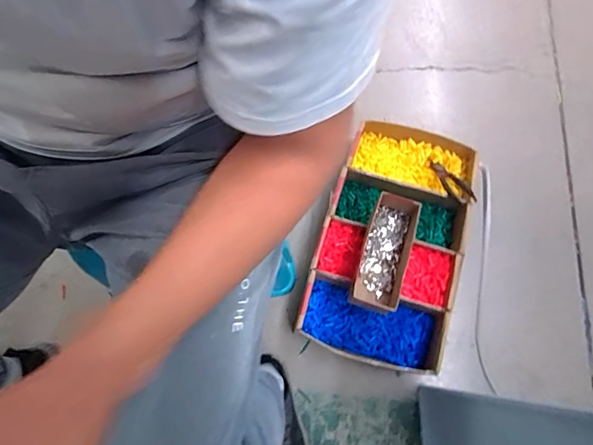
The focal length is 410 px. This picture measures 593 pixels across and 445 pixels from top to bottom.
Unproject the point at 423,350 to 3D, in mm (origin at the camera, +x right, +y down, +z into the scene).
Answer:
(269, 270, 849)

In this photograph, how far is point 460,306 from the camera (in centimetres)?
94.0

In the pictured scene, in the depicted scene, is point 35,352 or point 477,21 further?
point 477,21

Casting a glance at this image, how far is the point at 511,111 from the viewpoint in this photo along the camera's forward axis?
1.121 m

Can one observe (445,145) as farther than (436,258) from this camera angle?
Yes

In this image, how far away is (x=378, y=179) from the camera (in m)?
0.937

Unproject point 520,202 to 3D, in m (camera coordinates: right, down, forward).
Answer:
(0.590, -0.052, 1.055)

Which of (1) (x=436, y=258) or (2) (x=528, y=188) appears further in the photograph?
(2) (x=528, y=188)

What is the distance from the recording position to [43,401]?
24.6 cm

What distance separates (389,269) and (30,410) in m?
0.687

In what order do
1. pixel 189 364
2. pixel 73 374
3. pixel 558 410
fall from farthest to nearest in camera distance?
pixel 558 410, pixel 189 364, pixel 73 374

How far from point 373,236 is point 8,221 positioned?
62.6 cm

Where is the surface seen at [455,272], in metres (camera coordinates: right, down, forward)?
(0.336, 0.106, 0.849)

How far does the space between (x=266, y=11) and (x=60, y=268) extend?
0.950 metres

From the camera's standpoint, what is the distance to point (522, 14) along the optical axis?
1225 mm

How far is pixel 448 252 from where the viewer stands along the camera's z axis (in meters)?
0.859

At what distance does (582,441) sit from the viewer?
1.724 feet

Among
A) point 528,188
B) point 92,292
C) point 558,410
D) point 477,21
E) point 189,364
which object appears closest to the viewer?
point 189,364

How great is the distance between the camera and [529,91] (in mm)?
1143

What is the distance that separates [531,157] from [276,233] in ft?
3.325

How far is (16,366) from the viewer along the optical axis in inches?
30.40

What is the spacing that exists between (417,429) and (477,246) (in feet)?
1.413

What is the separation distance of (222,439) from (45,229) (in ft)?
0.893
